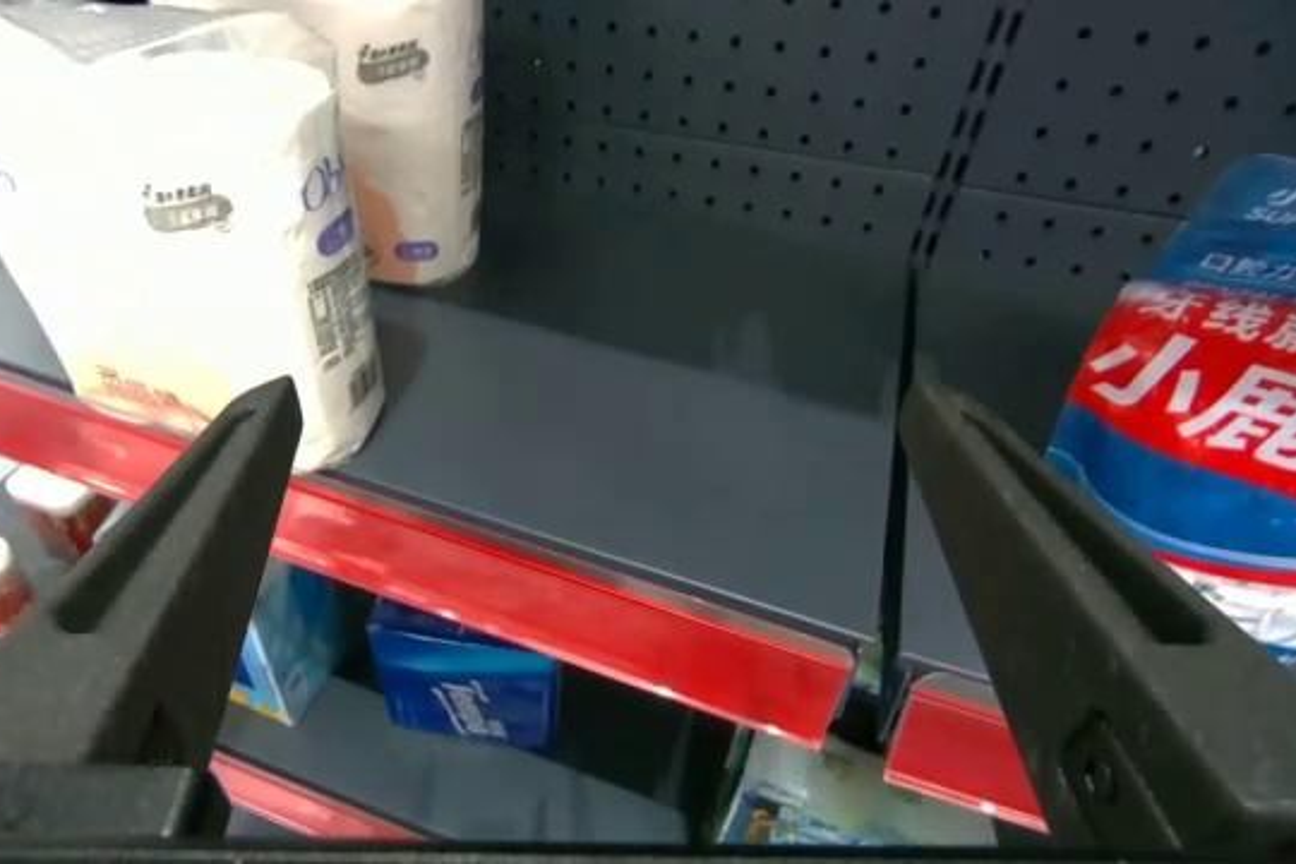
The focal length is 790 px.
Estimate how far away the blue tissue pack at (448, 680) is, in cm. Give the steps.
Actual size ≈ 13.9 cm
Opposite edges: (374, 656), (554, 716)
Size in pixels = √((554 − 374)² + (716 − 656)²) = 190 px
Depth = focal length × actual size ÷ size in pixels = 790 × 13.9 ÷ 190 = 57.8 cm
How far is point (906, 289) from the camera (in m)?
0.455
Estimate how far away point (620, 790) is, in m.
0.614
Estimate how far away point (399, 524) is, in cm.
32.9
